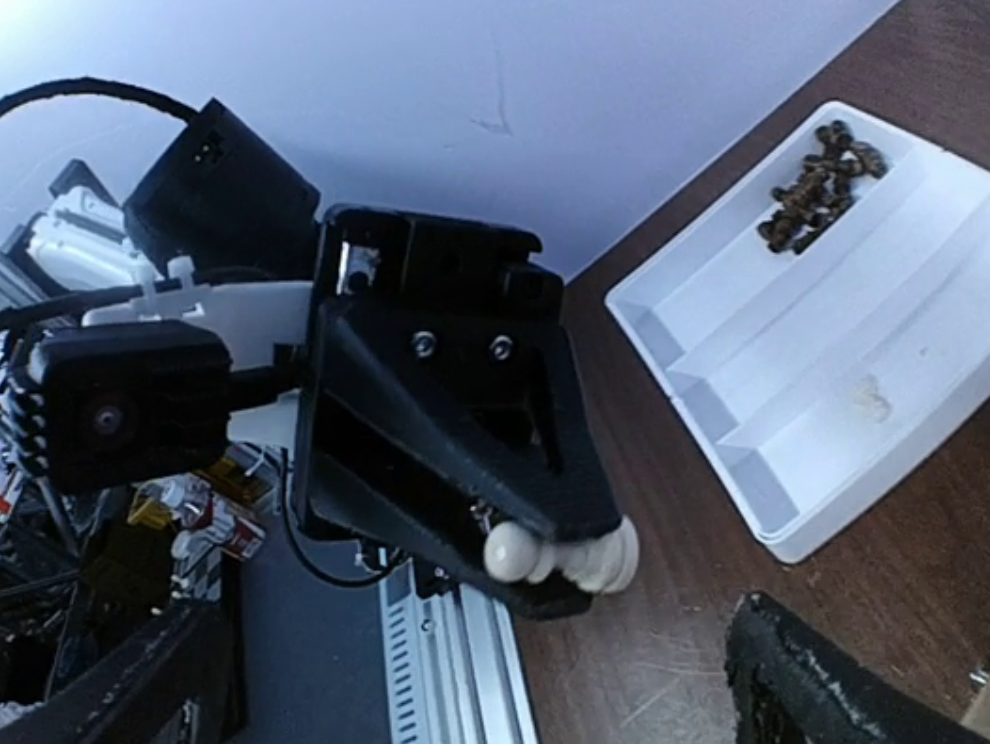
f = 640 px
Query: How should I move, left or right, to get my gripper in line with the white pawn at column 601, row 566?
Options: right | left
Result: right
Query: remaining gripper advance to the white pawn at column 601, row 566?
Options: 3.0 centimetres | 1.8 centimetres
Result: 1.8 centimetres
